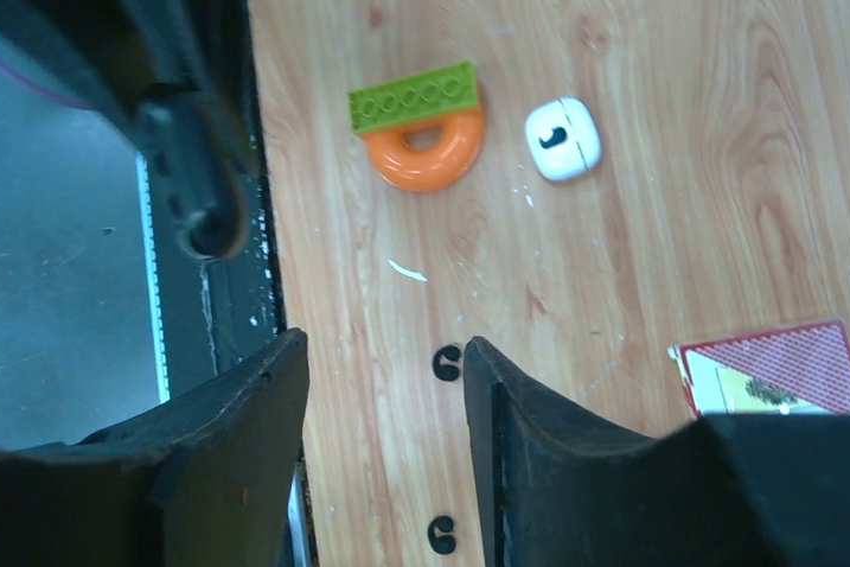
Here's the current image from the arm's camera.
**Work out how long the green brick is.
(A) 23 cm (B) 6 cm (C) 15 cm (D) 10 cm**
D

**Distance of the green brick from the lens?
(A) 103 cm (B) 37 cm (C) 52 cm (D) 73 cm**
B

